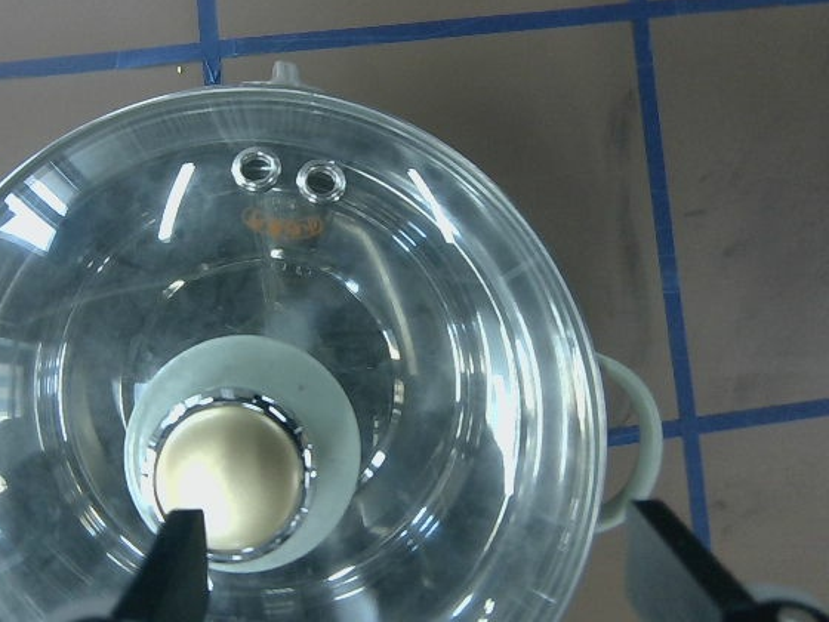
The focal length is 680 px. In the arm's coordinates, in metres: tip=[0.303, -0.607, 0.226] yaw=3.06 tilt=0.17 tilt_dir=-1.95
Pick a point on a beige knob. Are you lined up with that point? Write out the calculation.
Beige knob: at (228, 474)
Going straight down, the gripper lands at: (363, 400)
Error right in the picture ≈ -0.045 m
Error up in the picture ≈ 0.007 m, ignoring height (the point only appears below the landing spot because of the viewpoint)
Picture right, in the arm's axes = (cos(yaw), sin(yaw)) = (cos(3.06), sin(3.06)) = (-0.997, 0.082)
Picture up, in the arm's axes = (-sin(yaw), cos(yaw)) = (-0.082, -0.997)
Move = error right × picture right + error up × picture up = -0.045 × (-0.997, 0.082) + 0.007 × (-0.082, -0.997) = (0.044, -0.011) m
Goal = tip + move = (0.303, -0.607) + (0.044, -0.011) = (0.347, -0.618) m
Length of the move = √(0.044² + (-0.011)²) = 0.045 m
Lined up (within 0.02 m)? 0.045 ≥ 0.02, so no
